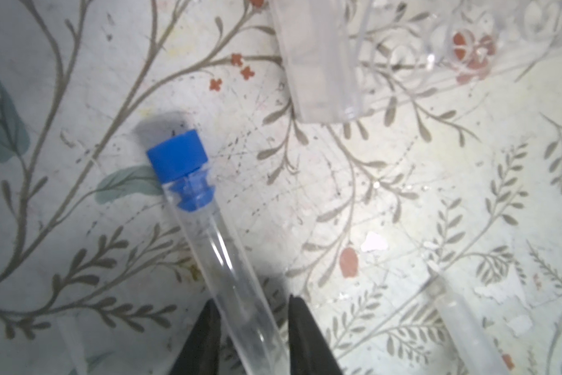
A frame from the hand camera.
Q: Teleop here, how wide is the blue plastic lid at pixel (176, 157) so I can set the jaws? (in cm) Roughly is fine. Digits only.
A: 1
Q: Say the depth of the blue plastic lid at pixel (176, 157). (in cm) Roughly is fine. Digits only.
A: 8
